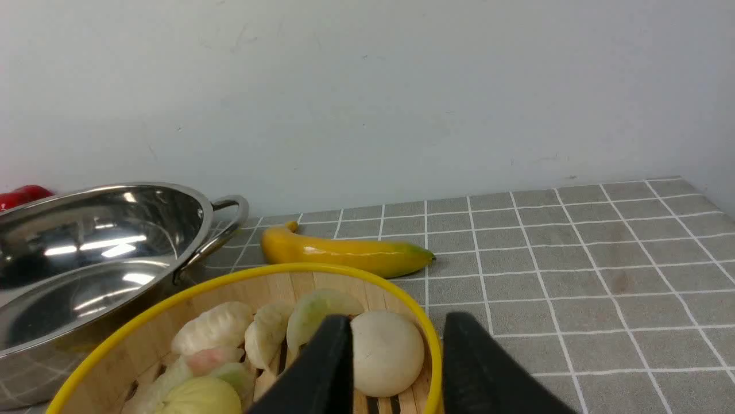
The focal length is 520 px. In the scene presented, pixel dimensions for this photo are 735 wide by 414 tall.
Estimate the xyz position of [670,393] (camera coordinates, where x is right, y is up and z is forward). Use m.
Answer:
(0.180, -0.109, 0.323)

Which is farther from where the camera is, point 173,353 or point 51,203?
point 51,203

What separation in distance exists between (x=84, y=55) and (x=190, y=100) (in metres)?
0.112

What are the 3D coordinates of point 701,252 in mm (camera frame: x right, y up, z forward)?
(273, -31, 443)

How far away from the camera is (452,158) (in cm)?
57.9

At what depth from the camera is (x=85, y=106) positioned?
1.849 feet

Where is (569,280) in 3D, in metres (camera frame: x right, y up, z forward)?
(0.158, -0.053, 0.432)

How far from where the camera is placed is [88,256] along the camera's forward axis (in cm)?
53.9

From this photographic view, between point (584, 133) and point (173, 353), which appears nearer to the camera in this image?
point (173, 353)

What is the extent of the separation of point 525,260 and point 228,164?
1.121ft

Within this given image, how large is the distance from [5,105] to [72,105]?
2.92 inches

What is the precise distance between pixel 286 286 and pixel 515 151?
30.4 cm

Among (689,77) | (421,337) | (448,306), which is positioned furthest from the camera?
(689,77)

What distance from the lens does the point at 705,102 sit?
0.534 m

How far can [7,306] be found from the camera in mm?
483

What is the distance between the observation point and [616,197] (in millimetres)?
545

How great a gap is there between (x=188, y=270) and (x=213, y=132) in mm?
185

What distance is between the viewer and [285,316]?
37.2cm

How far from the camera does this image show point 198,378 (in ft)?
1.006

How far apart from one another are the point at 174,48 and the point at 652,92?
48.7cm

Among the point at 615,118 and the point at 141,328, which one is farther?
the point at 615,118

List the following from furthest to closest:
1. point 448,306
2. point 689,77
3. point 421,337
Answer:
point 689,77
point 448,306
point 421,337

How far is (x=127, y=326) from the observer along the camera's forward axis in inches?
13.65
